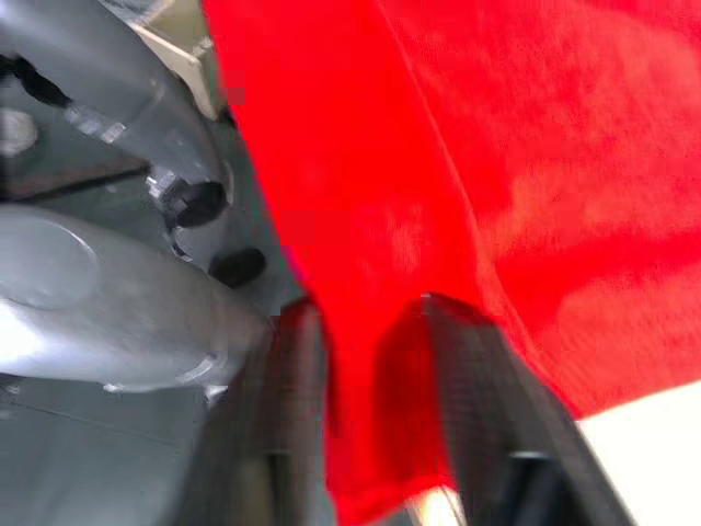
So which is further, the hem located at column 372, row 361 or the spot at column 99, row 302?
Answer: The spot at column 99, row 302 is further away.
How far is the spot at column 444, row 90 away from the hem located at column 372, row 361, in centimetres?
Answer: approx 8.4 centimetres
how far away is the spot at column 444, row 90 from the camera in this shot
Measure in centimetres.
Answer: Estimated at 12.9 centimetres.
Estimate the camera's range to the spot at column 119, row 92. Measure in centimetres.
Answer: Around 39.5 centimetres.
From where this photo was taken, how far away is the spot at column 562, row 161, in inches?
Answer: Around 4.7 inches.
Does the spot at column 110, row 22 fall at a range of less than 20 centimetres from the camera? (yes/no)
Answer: no
